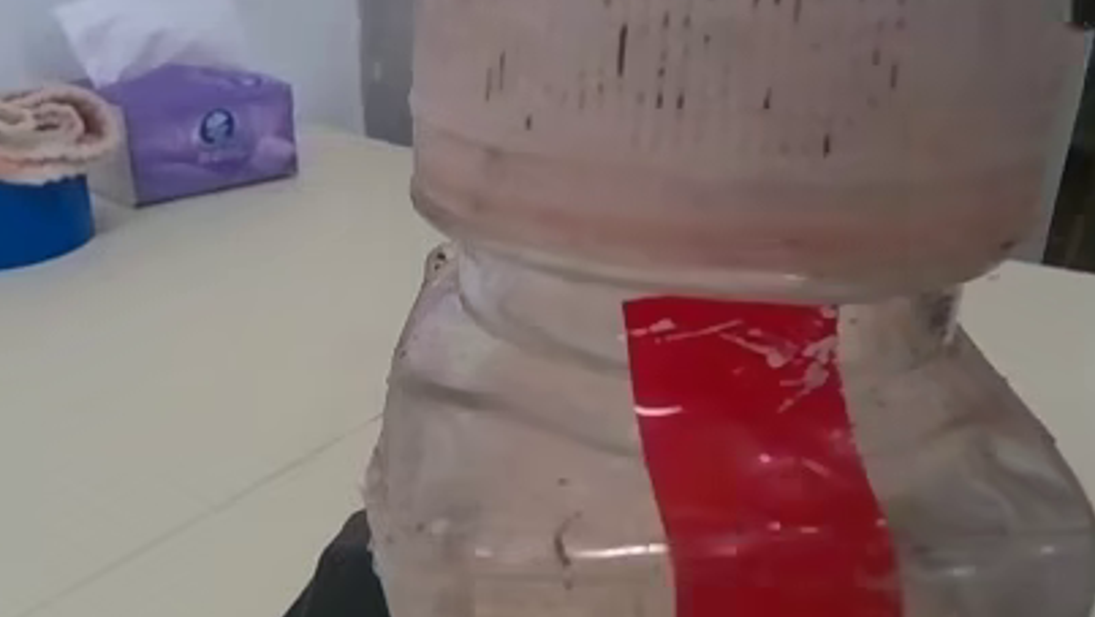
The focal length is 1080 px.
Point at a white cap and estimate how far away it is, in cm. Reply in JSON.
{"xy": [745, 85], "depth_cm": 5.6}
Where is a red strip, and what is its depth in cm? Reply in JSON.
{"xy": [783, 555], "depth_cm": 5.7}
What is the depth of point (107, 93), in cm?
65.3
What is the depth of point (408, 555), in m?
0.062
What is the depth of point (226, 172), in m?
0.695
